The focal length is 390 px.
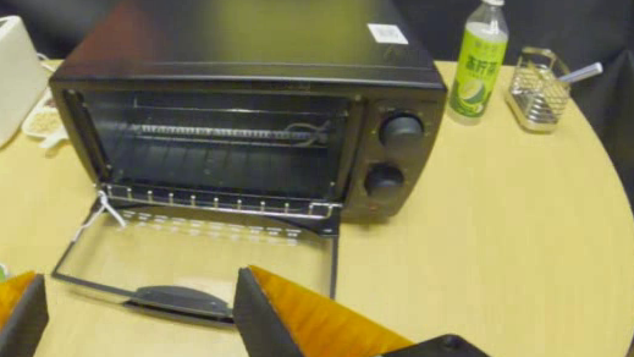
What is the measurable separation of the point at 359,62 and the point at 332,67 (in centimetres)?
2.5

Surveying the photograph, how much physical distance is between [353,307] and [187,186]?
0.739 ft

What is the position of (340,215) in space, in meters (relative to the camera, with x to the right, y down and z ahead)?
(0.025, 0.042, 0.396)

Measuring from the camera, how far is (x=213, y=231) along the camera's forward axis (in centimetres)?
40.3

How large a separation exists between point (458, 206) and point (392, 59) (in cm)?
22.6

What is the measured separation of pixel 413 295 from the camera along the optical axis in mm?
370

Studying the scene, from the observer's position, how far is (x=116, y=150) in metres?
0.387

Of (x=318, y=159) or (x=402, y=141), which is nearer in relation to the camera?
(x=402, y=141)

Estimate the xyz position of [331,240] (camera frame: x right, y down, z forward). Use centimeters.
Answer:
(1.8, 7.1, 40.3)

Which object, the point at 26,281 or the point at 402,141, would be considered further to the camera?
the point at 402,141

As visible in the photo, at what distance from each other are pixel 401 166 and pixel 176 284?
0.793 feet

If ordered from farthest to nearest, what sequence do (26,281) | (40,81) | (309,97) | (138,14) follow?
(40,81) → (138,14) → (309,97) → (26,281)

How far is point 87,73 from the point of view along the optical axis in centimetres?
28.0

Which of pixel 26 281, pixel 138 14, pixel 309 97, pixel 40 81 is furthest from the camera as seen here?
pixel 40 81

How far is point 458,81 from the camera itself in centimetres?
52.0

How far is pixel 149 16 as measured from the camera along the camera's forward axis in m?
0.366

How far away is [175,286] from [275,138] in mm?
215

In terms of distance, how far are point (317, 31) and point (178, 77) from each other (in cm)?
14.1

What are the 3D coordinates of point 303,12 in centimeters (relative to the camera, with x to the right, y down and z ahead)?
(-0.2, -18.7, 37.0)

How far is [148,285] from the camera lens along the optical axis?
1.144 feet

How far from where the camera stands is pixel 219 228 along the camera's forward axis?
0.407 m

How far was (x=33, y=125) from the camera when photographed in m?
0.481

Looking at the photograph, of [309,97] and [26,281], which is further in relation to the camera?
[309,97]
